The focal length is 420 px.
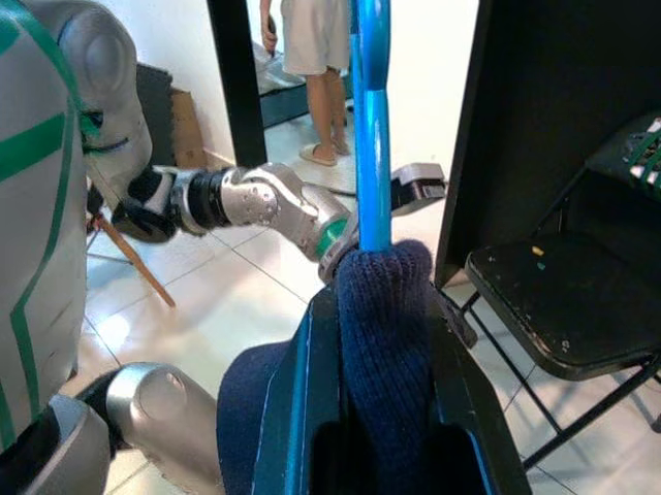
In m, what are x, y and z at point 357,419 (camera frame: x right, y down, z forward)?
(0.004, 0.030, 0.068)

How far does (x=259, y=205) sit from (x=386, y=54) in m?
0.32

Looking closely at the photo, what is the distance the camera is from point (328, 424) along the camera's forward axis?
62 millimetres

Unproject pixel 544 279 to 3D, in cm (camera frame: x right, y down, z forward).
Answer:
(45.3, 8.8, 88.2)

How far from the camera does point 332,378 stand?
0.224ft

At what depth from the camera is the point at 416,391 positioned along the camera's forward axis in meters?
0.07

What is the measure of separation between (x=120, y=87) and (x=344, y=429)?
0.32m

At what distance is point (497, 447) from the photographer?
0.06m

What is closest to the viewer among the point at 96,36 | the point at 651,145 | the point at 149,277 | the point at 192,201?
the point at 96,36

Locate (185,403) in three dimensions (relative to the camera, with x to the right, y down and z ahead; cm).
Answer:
(-15.0, 16.7, 41.3)

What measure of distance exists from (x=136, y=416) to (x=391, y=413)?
38.9 centimetres

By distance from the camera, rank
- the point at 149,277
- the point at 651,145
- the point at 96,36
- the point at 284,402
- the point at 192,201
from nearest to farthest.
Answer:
1. the point at 284,402
2. the point at 96,36
3. the point at 192,201
4. the point at 651,145
5. the point at 149,277

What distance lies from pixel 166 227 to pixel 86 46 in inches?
7.06

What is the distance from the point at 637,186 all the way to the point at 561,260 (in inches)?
8.17

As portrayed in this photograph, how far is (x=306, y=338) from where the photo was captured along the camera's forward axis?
77 millimetres

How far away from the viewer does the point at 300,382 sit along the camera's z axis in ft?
0.22

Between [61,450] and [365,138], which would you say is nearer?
[365,138]

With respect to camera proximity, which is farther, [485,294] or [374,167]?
[485,294]

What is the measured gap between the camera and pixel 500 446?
0.202 feet

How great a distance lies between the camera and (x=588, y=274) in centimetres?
89.3

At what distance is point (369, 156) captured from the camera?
7.9cm

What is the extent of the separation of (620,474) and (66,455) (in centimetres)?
108.7

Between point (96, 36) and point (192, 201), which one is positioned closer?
point (96, 36)
